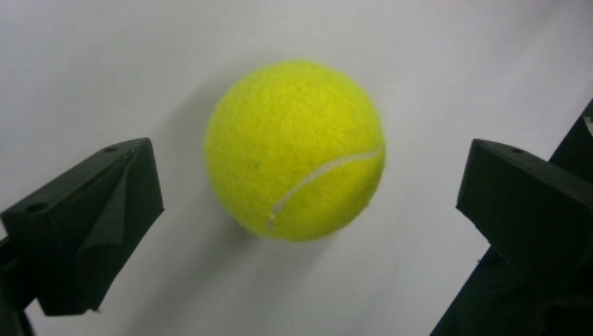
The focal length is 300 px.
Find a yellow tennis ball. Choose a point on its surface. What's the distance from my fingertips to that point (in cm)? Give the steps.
Where the fingertips would meet: at (310, 155), depth ~ 10.8 cm
Yellow tennis ball: at (295, 143), depth ~ 8.8 cm
Forward = object depth - fingertip depth = 8.8 - 10.8 = -2.0 cm
Right of the fingertips ~ -0.5 cm
Down from the fingertips ~ -0.2 cm
Straight-line distance = sqrt(forward**2 + right**2 + down**2) = sqrt((-2.0)**2 + (-0.5)**2 + (-0.2)**2) = 2.1 cm
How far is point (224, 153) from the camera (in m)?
0.094
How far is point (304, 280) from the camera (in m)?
0.157
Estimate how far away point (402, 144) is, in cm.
17.3
